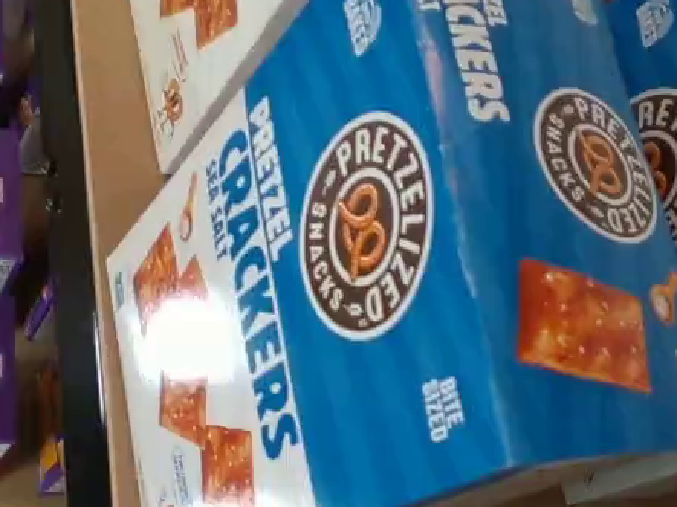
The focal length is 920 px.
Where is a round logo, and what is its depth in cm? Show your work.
Pixel: (369, 209)
Endpoints: (360, 340), (373, 113)
Size in pixels = sqrt((373 - 360)^2 + (340 - 113)^2) = 227 px
True size: about 5.7 cm
Depth = focal length * true size / size in pixels = 920 * 5.7 / 227 = 23.1 cm
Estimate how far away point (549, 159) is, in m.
0.21
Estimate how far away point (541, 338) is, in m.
0.20
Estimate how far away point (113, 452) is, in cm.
36.7
